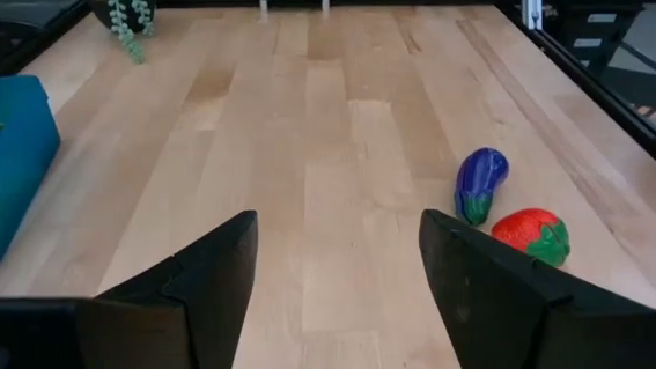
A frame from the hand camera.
which way to nudge the arm for the eggplant, left or right
=> Right for the eggplant.
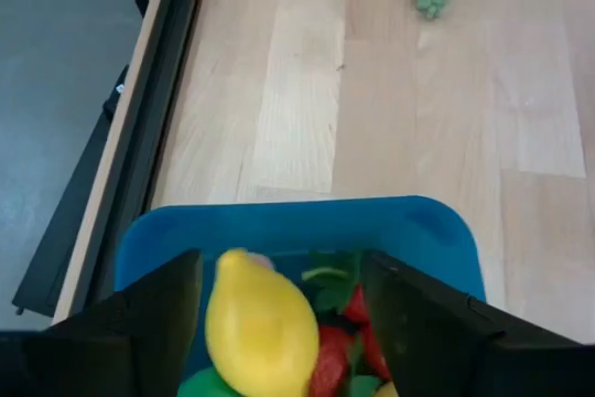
which way to nudge the arm for the blue tupperware, left or right
=> Right for the blue tupperware.
